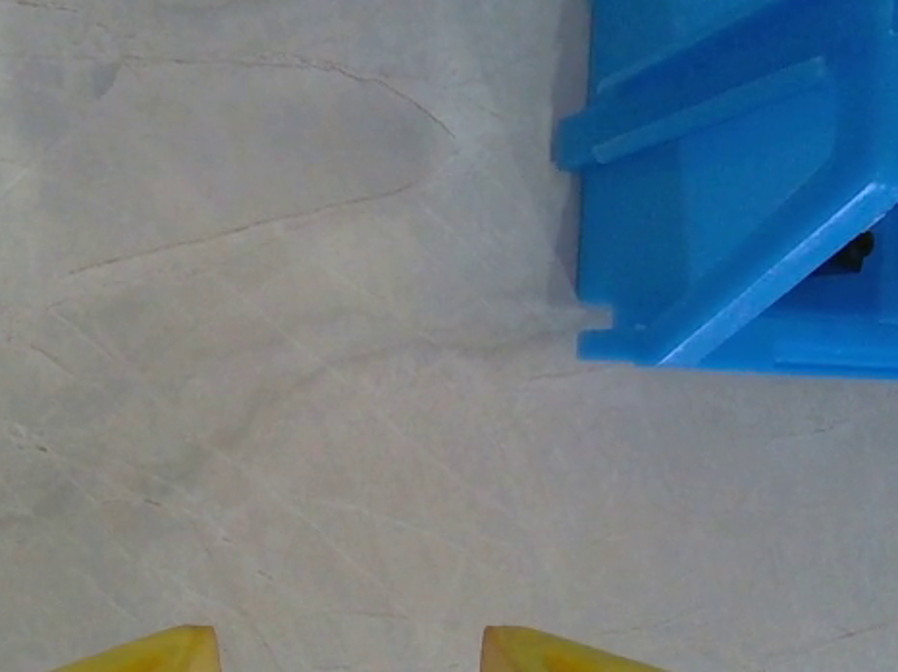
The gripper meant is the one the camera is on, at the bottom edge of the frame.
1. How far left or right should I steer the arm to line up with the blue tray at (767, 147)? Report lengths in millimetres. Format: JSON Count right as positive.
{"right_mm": 86}
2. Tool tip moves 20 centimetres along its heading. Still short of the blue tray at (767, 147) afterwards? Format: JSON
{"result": false}
